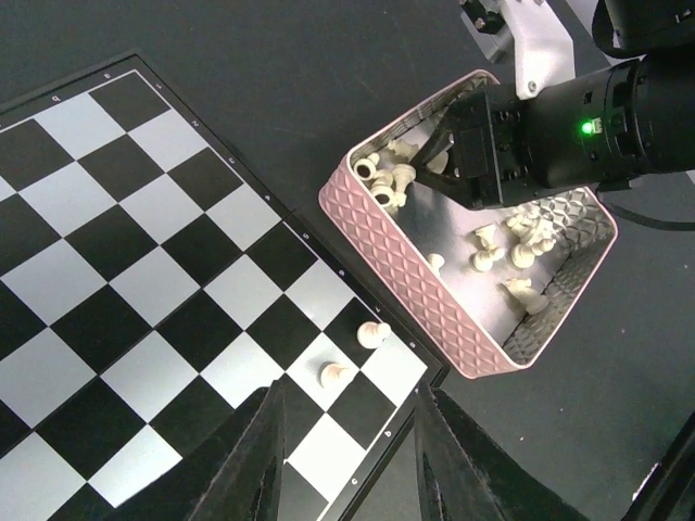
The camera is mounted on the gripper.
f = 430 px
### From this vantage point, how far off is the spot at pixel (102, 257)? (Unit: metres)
approximately 0.214 m

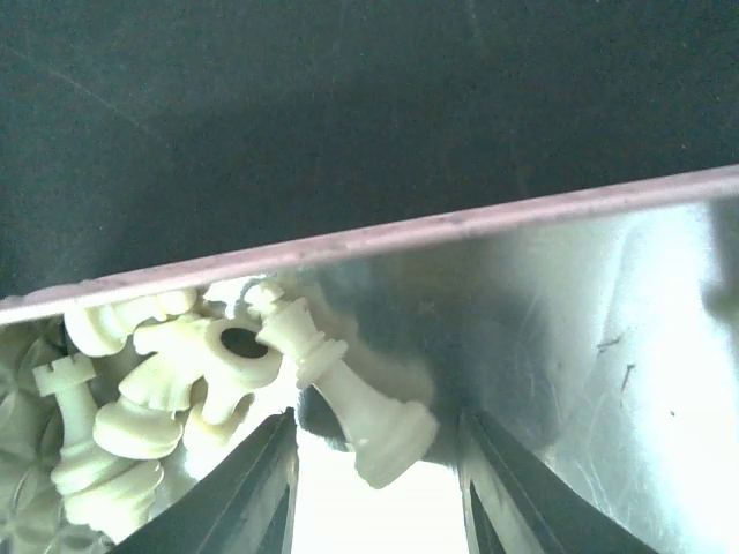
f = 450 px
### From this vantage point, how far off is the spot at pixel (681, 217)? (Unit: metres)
approximately 0.086 m

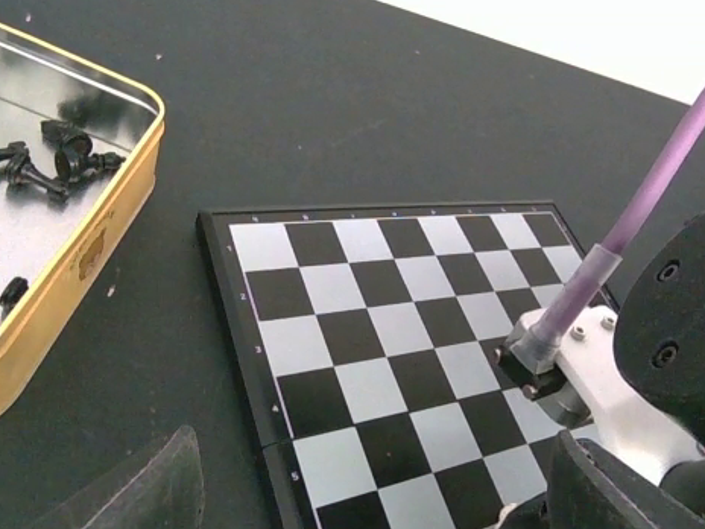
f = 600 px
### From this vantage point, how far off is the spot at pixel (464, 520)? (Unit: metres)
approximately 0.280 m

